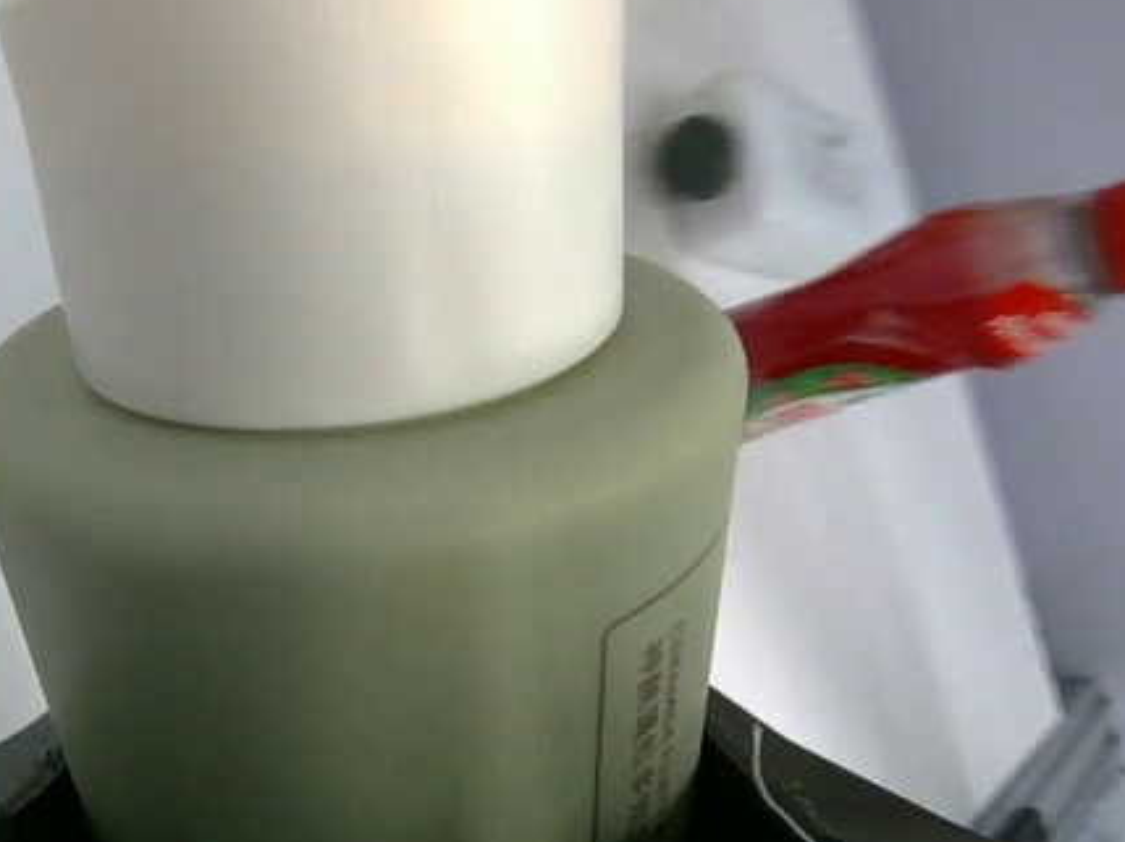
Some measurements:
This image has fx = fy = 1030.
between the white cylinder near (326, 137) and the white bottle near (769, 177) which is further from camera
The white bottle

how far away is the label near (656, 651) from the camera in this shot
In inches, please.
3 in

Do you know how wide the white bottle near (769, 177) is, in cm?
9 cm

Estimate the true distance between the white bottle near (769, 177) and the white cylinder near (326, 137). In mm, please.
451 mm

